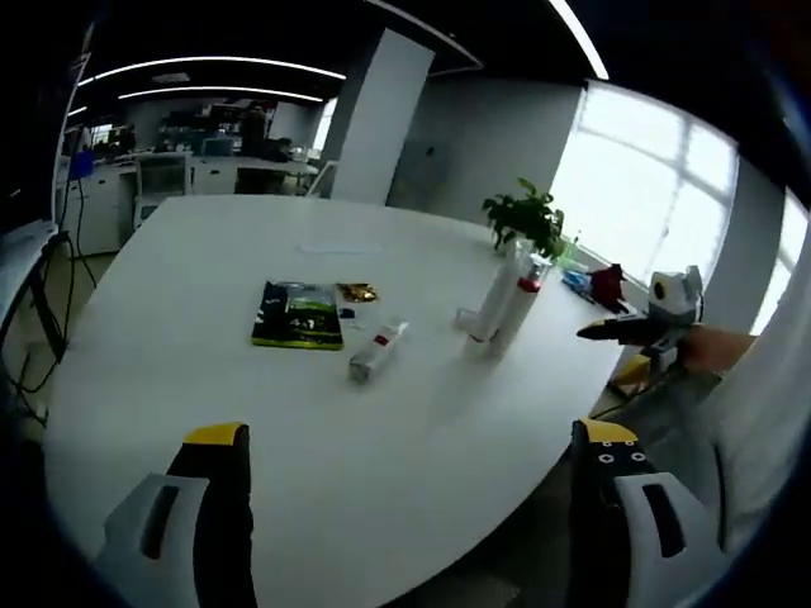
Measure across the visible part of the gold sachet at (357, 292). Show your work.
Real size ~ 6.2 cm
Edges: (340, 292), (375, 292)
Size in the image = 375 - 340 = 35 px
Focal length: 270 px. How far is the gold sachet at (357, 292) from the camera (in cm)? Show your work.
Distance from the camera = focal length * real size / size in the image = 270 * 6.2 / 35 = 47.8 cm
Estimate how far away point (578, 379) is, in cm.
42.0
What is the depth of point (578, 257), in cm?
208.5
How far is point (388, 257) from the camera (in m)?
0.648
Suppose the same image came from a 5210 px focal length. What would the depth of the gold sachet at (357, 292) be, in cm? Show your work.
Distance from the camera = focal length * real size / size in the image = 5210 * 6.2 / 35 = 922.9 cm
